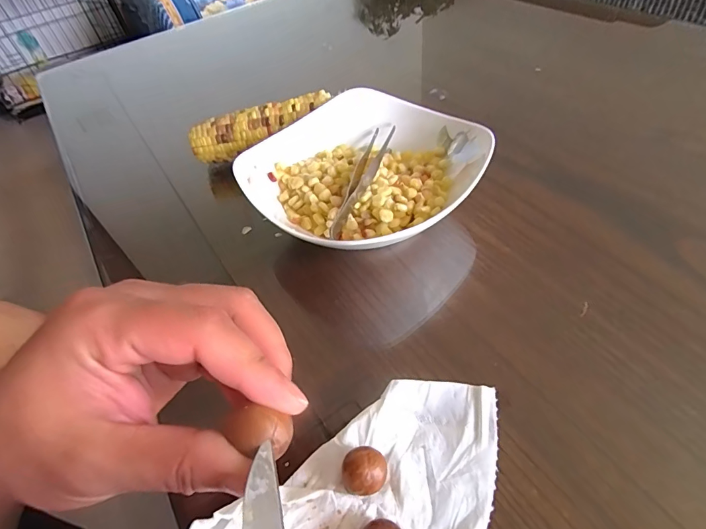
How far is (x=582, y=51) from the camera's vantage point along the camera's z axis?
508 mm

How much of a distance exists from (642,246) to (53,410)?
0.37m

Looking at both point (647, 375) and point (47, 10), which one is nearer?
point (647, 375)

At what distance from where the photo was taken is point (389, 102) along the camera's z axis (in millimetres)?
382

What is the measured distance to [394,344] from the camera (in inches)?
11.12

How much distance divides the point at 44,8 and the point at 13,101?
401 mm

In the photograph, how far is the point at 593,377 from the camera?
0.819ft

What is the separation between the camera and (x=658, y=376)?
24.6cm

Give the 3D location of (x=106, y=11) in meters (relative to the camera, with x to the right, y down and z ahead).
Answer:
(-1.067, -1.094, 1.763)

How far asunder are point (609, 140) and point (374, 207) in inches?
10.58

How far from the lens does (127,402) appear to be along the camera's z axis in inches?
6.22

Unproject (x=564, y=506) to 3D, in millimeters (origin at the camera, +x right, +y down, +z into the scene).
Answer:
(109, 125, 210)

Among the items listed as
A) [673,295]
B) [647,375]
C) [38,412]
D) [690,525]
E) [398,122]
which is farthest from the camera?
[398,122]

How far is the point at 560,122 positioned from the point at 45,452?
48.9cm

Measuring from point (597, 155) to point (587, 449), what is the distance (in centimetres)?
28.4

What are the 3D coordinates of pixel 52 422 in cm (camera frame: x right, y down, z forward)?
(-10.6, 5.5, 14.4)

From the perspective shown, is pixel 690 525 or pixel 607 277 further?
pixel 607 277

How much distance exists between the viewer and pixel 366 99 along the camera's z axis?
1.261 feet

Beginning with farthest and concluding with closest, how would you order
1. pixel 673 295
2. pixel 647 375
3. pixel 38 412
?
pixel 673 295 > pixel 647 375 > pixel 38 412

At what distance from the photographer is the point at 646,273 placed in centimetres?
29.6

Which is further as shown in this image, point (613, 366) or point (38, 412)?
point (613, 366)

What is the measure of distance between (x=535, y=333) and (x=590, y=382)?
4.1cm

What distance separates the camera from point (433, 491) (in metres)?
0.21
